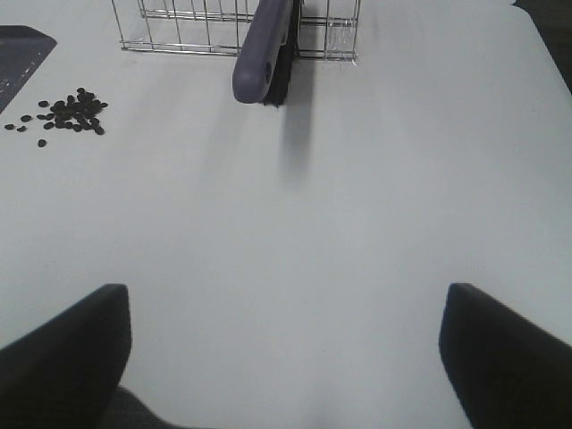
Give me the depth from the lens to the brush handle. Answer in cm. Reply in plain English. Depth: 34.1cm.
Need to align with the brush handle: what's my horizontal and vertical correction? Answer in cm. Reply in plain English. About 1.9cm left and 4.6cm up.
